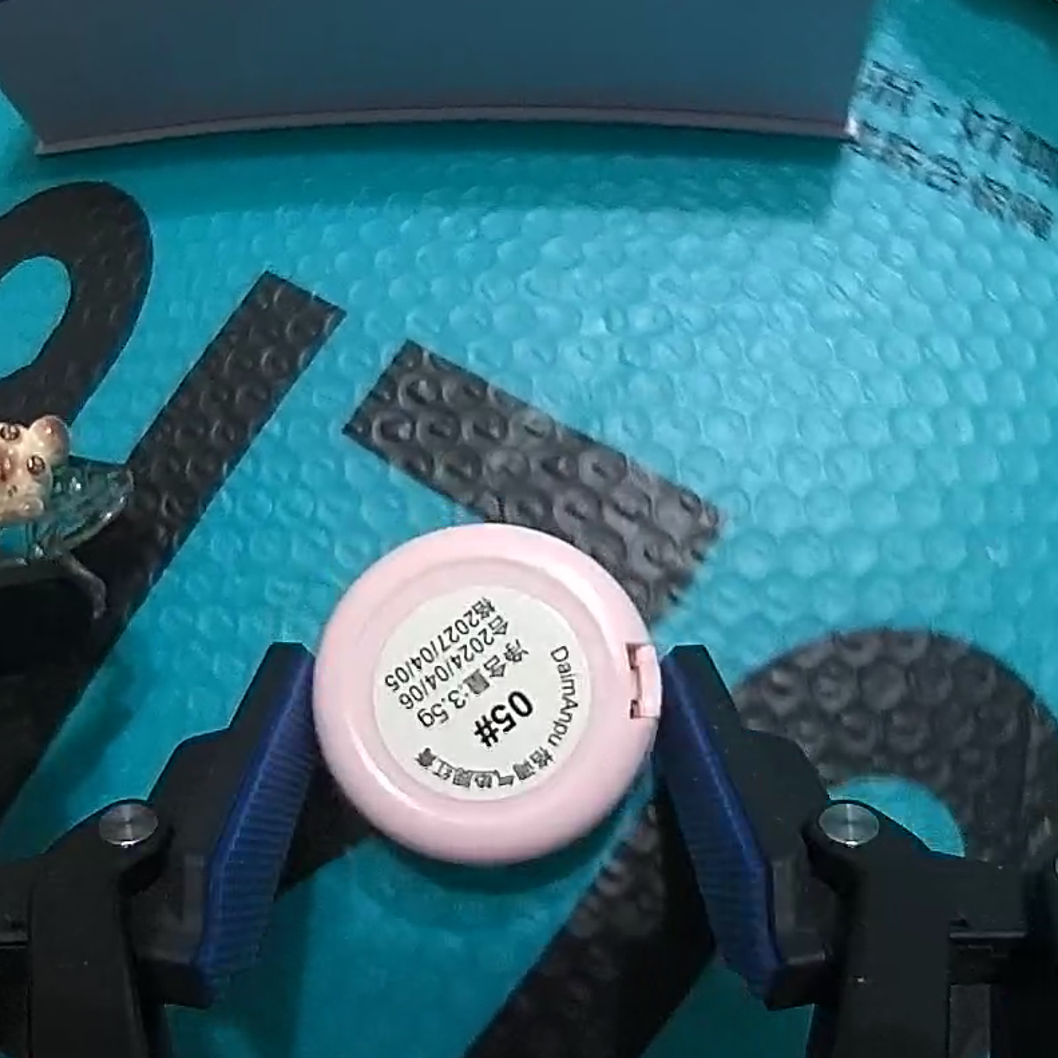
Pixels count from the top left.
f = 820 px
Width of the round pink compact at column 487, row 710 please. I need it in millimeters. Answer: About 48 millimeters, judging by the image.
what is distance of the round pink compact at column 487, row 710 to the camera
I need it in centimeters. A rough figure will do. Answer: Roughly 11 centimeters.
